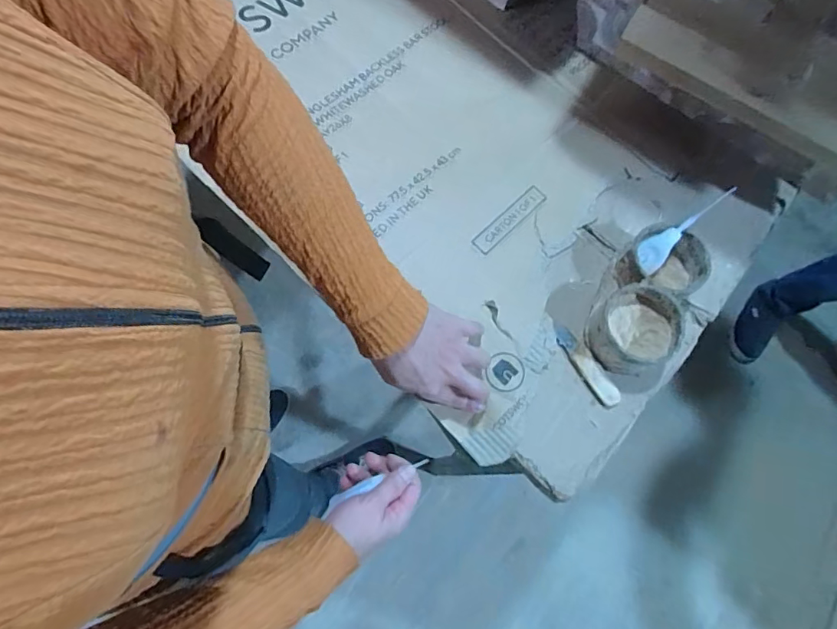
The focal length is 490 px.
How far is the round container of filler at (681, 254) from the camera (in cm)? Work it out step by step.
Edges: (614, 266), (711, 265)
Actual span ~ 10.5 cm
Apparent span = sqrt((711 - 614)**2 + (266 - 265)**2) = 97 px
Depth = focal length * actual span / apparent span = 490 * 10.5 / 97 = 53.0 cm
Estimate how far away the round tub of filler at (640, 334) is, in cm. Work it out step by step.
Edges: (585, 328), (683, 327)
Actual span ~ 10.1 cm
Apparent span = sqrt((683 - 585)**2 + (328 - 327)**2) = 98 px
Depth = focal length * actual span / apparent span = 490 * 10.1 / 98 = 50.5 cm
